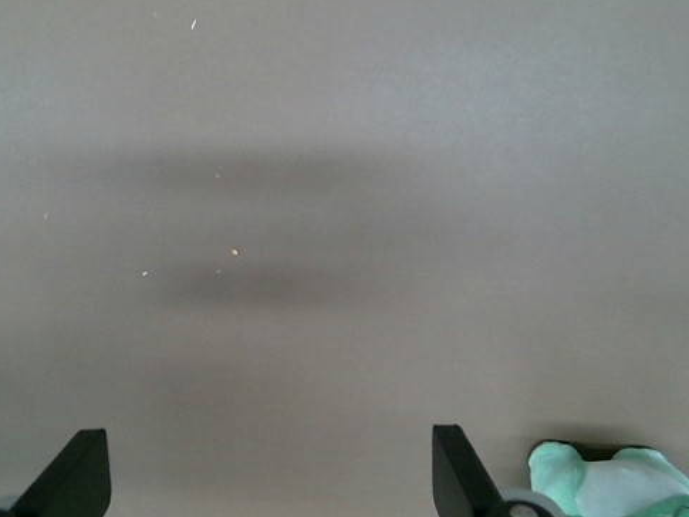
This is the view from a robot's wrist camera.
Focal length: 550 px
Operator: How far apart, point to point, are the point at [353, 107] and the point at [411, 83]?
[1] 2 cm
[2] 5 cm
Robot: [2]
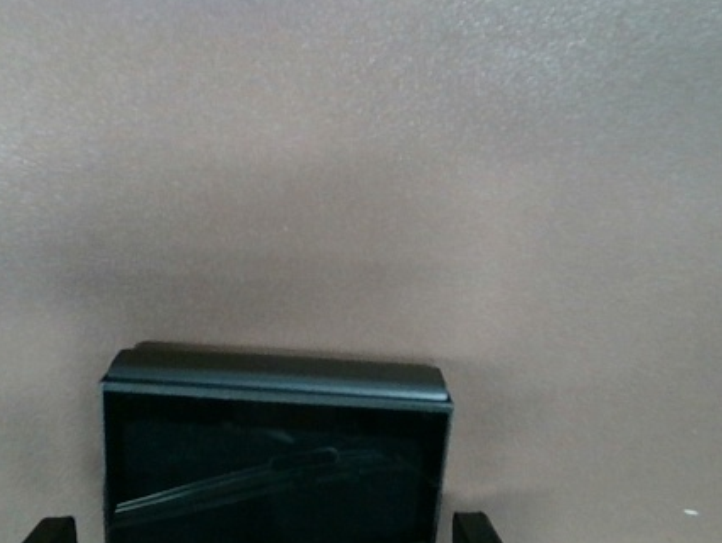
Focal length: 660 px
Operator: How far apart, point to point, are the point at [434, 51] and the point at [87, 460]?
[1] 12 cm
[2] 7 cm
Robot: [1]
